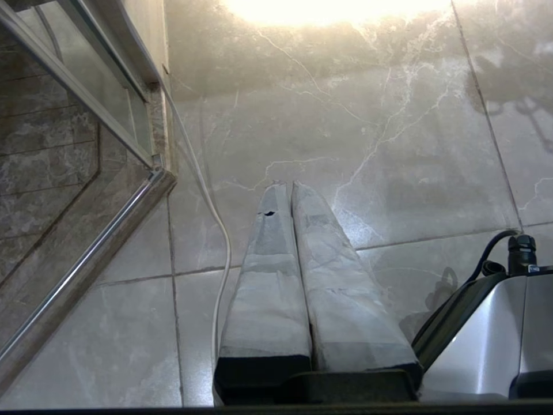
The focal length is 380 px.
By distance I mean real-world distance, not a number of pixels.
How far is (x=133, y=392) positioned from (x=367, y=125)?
588mm

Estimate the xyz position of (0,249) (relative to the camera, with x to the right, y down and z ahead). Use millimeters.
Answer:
(-465, 71, 591)

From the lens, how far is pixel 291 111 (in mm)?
693

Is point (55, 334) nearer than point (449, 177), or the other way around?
point (55, 334)

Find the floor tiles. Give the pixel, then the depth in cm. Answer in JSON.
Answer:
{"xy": [348, 116], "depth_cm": 68.8}

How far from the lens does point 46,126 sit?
25.74 inches

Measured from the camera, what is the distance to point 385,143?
67.3 centimetres

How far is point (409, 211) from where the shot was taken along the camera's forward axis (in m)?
0.638

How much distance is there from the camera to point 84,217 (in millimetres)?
602

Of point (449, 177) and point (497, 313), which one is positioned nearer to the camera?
point (497, 313)

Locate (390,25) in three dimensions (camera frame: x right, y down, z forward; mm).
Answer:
(214, -347, 733)

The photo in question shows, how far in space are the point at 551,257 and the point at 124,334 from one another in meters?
0.678

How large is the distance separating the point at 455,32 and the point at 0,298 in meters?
0.929

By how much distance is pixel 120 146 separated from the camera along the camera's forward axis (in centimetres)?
64.1

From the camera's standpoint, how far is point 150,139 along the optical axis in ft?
2.090

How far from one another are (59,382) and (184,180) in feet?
1.238

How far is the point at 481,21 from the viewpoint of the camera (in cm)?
73.0
